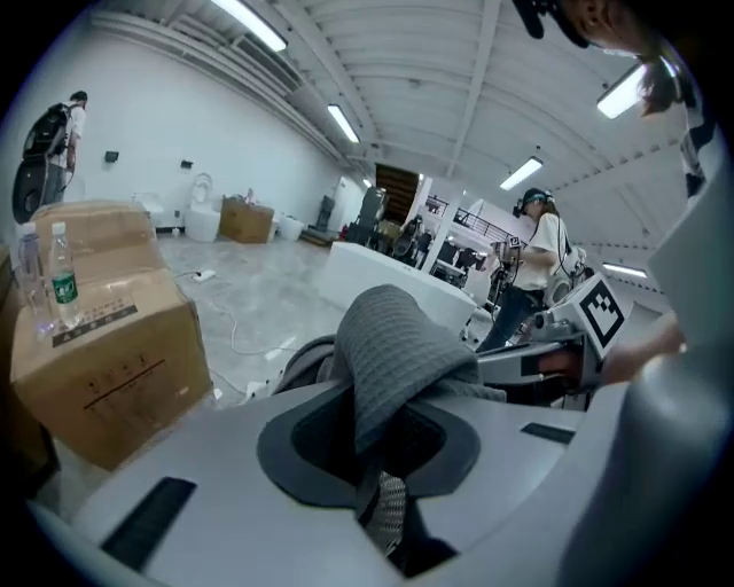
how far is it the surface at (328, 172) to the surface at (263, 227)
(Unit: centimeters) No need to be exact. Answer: 301 cm
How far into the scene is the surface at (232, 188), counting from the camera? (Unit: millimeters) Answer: 2306 mm
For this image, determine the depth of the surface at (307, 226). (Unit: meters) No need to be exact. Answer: 4.66 m
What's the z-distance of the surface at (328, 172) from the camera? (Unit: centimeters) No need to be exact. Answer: 431 cm
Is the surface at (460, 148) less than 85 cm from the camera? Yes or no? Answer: No
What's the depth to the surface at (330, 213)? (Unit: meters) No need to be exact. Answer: 5.04 m
